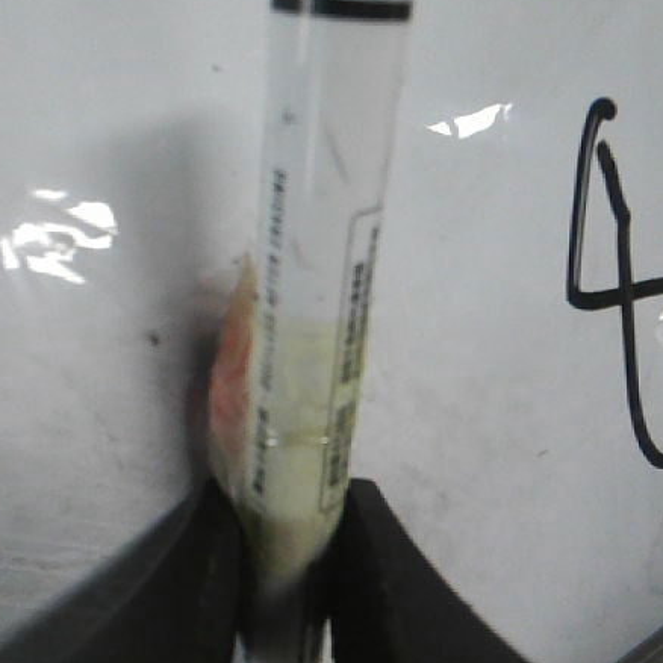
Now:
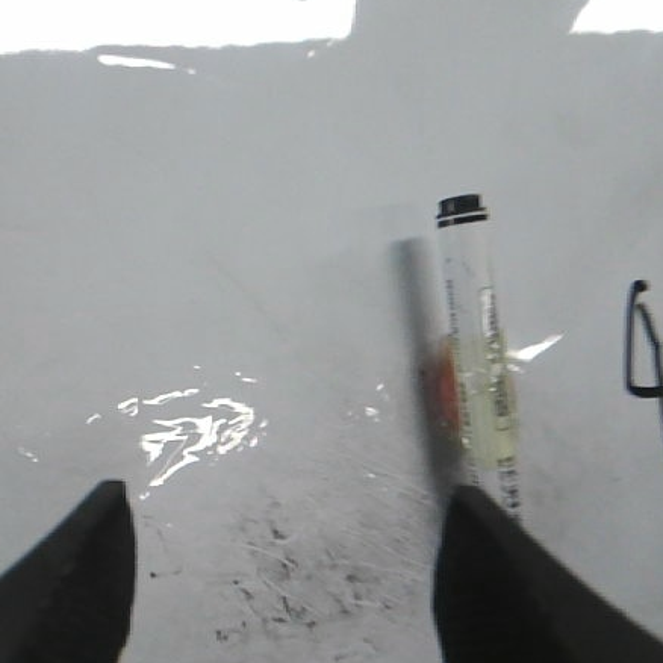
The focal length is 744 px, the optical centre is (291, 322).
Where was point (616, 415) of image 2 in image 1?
[547, 347]
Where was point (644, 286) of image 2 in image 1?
[609, 110]
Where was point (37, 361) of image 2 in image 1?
out of view
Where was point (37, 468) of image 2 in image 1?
out of view
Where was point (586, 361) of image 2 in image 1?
[499, 261]
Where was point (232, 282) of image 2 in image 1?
out of view
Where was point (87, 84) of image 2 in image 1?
out of view
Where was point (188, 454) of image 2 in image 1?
out of view
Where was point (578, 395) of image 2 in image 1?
[483, 326]
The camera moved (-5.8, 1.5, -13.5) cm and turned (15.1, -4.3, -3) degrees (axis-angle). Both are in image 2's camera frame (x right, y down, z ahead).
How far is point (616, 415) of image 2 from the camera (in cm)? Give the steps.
In image 1: (547, 347)
Lens distortion: small
Corrected for the turn = (547, 347) rotated by (-15.1, 4.3, 3) degrees = (619, 570)
Shift in y = 570 − 415 = 155 px
Pixels from centre = 570 − 322 = 248 px
Depth = (focal length × move down − pixels from centre × move ahead) ÷ shift = (744 × 1.5 − 248 × (-13.5)) ÷ 155 = (1116 − (-3348)) ÷ 155 = 4464 ÷ 155 = 28.8 cm
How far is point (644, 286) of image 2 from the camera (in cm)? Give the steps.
In image 1: (609, 110)
Lens distortion: small
Corrected for the turn = (609, 110) rotated by (-15.1, 4.3, 3) degrees = (670, 326)
Shift in y = 326 − 286 = 40 px
Pixels from centre = 326 − 322 = 4 px
Depth = (focal length × move down − pixels from centre × move ahead) ÷ shift = (744 × 1.5 − 4 × (-13.5)) ÷ 40 = (1116 − (-54)) ÷ 40 = 1170 ÷ 40 = 29.2 cm
